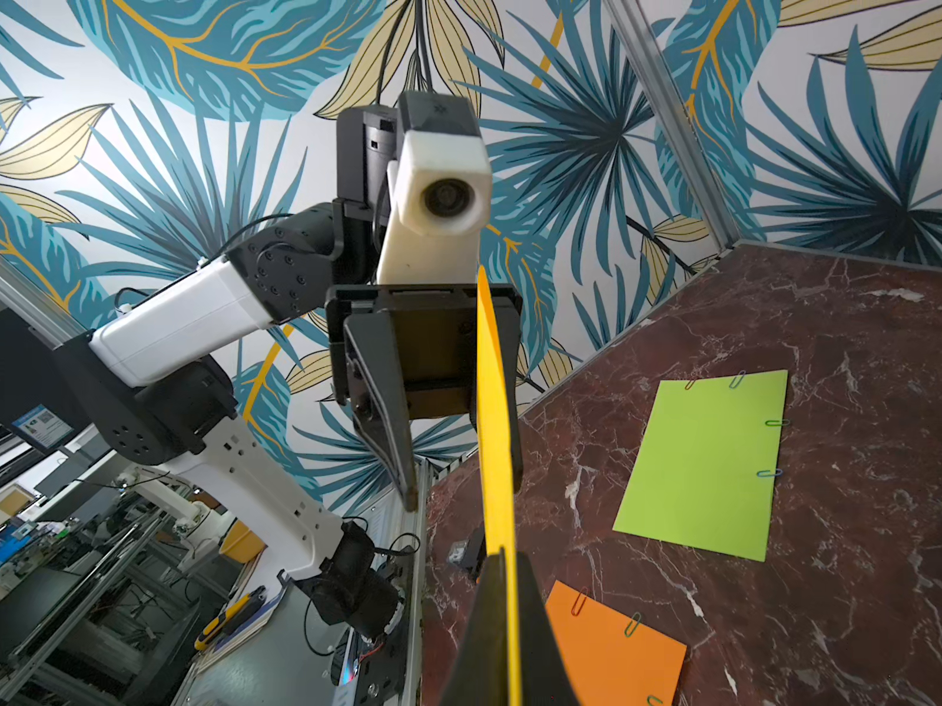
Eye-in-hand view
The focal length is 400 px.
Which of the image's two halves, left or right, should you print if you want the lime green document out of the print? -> left
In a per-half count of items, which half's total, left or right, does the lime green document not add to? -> left
